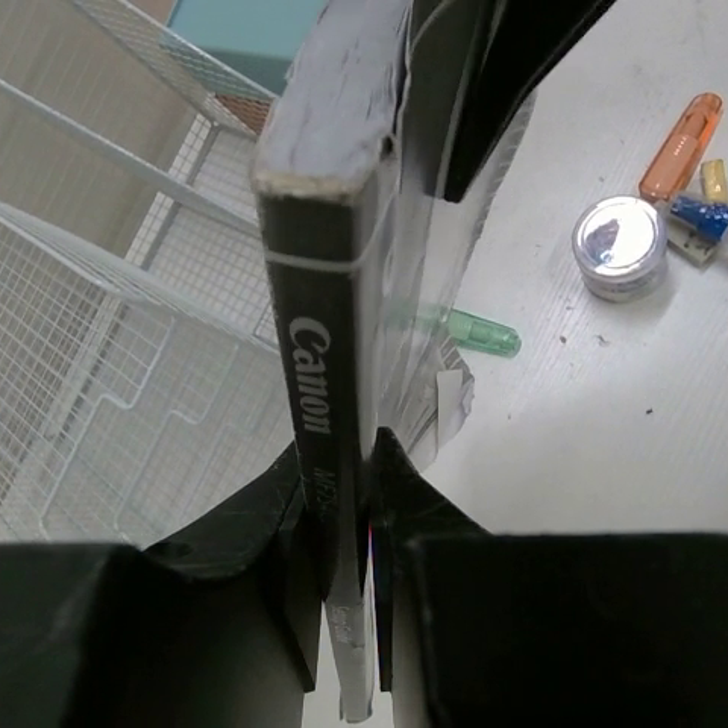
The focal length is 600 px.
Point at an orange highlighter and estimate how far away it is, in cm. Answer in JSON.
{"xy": [671, 170], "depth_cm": 42.2}
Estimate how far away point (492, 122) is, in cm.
12.7
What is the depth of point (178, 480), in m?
0.579
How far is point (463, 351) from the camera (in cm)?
48.0
